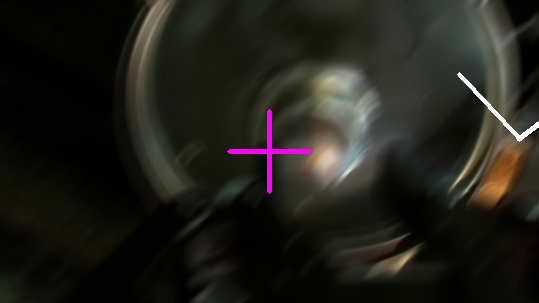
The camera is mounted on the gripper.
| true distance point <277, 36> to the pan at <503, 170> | 5.4 inches |
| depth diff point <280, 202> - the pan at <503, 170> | -4.4 inches |
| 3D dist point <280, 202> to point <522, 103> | 9.5 inches |
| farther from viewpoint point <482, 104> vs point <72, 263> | point <72, 263> |
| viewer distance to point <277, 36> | 8.3 inches |
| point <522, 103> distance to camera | 11.6 inches |
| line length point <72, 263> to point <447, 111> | 10.9 inches |
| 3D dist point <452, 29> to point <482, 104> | 1.5 inches |
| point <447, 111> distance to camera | 8.6 inches |
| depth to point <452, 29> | 8.2 inches |
